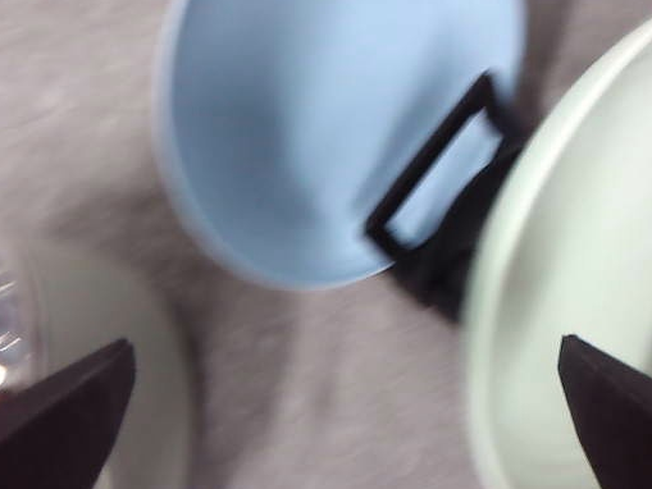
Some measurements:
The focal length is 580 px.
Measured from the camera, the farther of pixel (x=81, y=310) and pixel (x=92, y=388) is pixel (x=81, y=310).
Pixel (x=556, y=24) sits 36.1 cm from the camera.
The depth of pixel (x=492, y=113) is 30.7 cm.
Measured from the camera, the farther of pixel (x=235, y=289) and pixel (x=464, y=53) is pixel (x=235, y=289).
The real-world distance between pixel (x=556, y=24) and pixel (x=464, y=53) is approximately 9.8 cm.
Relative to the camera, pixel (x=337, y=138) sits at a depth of 30.0 cm.
